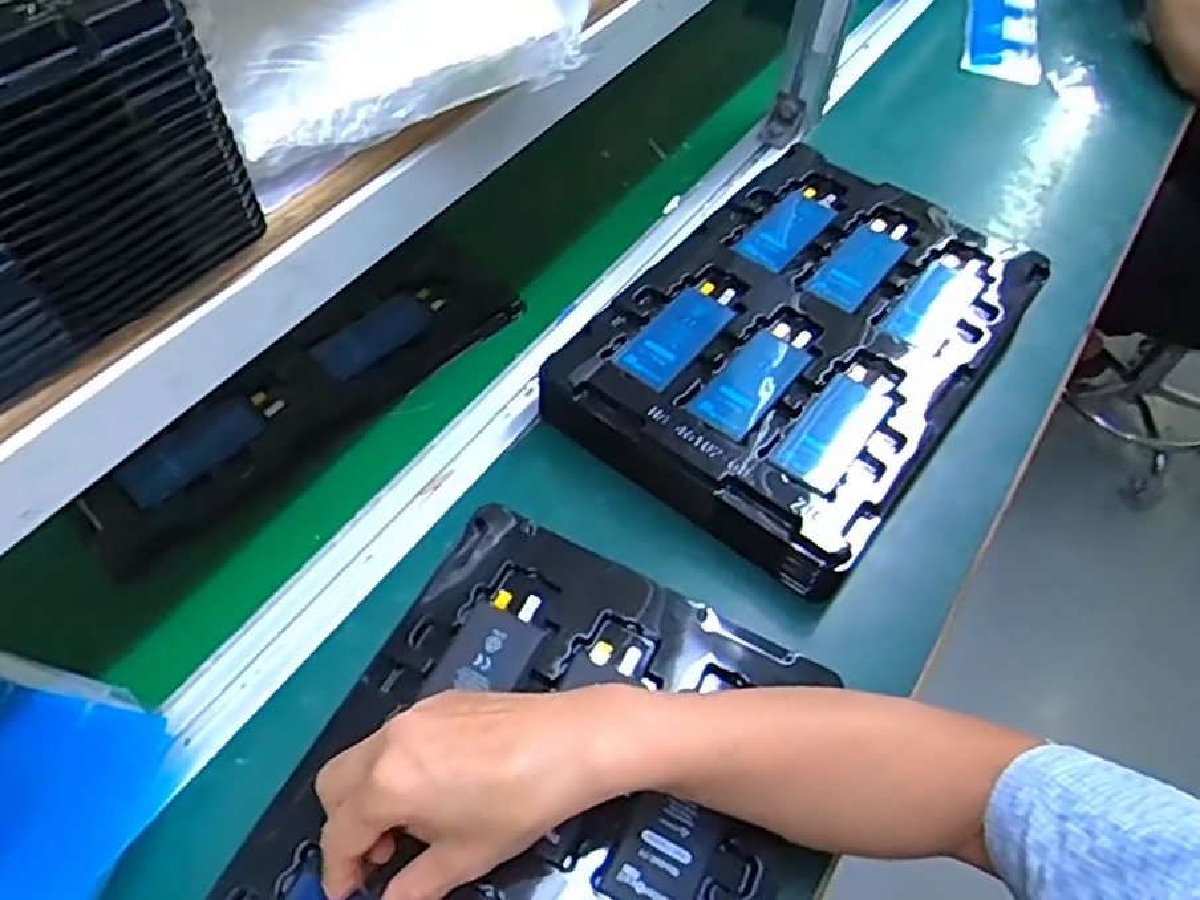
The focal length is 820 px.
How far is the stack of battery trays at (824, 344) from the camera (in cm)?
60.3
